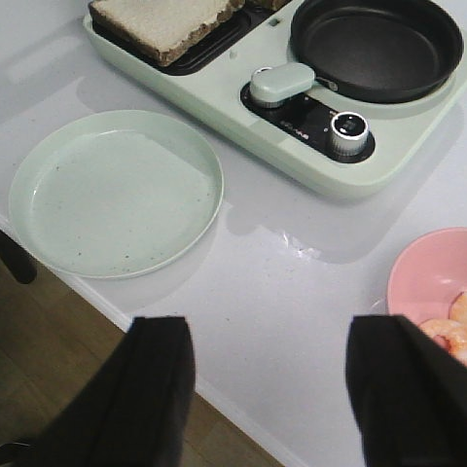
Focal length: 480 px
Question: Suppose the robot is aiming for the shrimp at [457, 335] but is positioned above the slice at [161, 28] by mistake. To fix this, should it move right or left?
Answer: right

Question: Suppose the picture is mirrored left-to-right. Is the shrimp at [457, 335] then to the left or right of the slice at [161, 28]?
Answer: left

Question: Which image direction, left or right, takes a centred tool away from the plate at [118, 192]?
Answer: right

